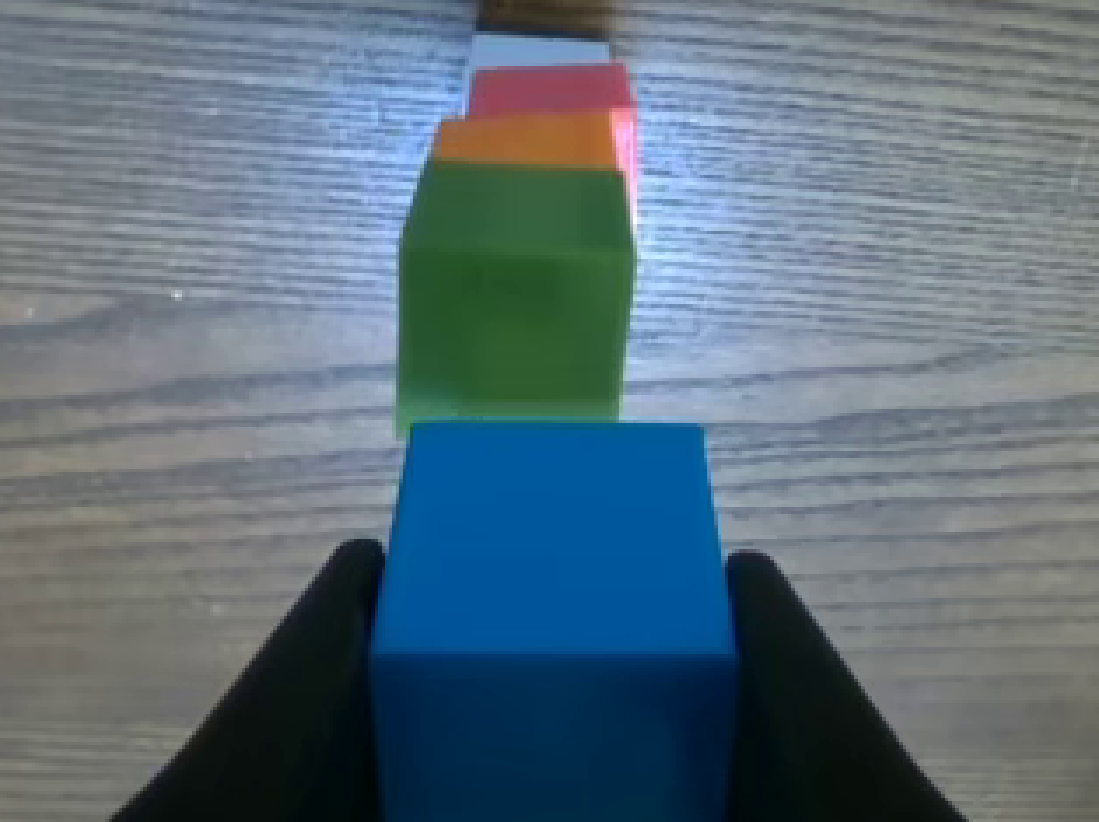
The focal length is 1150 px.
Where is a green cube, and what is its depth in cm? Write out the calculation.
Position in the image: (516, 302)
Edges: (399, 296), (626, 301)
Size in the image = √((626 − 399)² + (301 − 296)²) = 227 px
Physical size ≈ 2.6 cm
Depth = focal length × physical size ÷ size in the image = 1150 × 2.6 ÷ 227 = 13.2 cm
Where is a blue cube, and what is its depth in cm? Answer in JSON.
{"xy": [554, 599], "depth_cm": 8.1}
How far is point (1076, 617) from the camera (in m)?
0.275
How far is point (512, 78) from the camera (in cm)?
19.1
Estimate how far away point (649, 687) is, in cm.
7.8
